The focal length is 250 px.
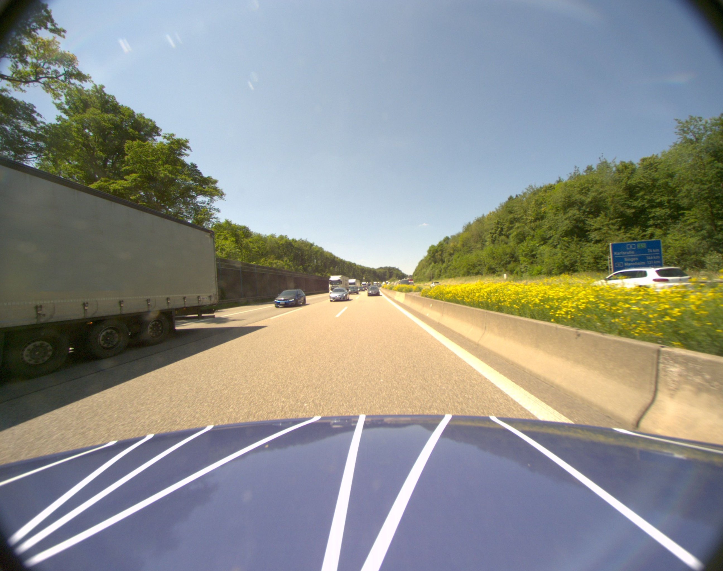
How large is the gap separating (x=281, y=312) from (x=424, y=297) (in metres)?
9.84

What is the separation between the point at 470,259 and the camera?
69.5 m

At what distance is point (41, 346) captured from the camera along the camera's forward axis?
500 centimetres

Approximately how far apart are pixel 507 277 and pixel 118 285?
54.9 m

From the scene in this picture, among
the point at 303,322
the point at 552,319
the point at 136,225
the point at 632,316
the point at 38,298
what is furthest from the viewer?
the point at 303,322

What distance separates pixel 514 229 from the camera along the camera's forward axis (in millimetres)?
55240

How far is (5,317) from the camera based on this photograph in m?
4.39

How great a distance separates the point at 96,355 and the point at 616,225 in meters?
51.5

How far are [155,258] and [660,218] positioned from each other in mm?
53833

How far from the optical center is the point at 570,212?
37389 mm

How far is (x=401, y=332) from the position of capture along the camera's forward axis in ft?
28.6

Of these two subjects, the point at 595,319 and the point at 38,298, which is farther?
the point at 38,298

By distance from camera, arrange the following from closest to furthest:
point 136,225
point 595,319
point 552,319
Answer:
1. point 595,319
2. point 552,319
3. point 136,225

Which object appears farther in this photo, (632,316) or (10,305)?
(10,305)

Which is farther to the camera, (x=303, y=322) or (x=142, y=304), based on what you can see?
(x=303, y=322)

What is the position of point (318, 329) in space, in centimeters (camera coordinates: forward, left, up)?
(989, 173, -162)

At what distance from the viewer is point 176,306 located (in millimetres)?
8284

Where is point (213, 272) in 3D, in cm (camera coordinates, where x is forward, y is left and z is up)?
(1030, 605, 64)

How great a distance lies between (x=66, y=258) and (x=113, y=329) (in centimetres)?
189

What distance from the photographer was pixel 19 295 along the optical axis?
457 cm

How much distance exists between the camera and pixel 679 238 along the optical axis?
92.5 ft

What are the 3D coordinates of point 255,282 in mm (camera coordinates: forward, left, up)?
(32934, 13965, 768)

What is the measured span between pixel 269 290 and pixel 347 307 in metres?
22.1
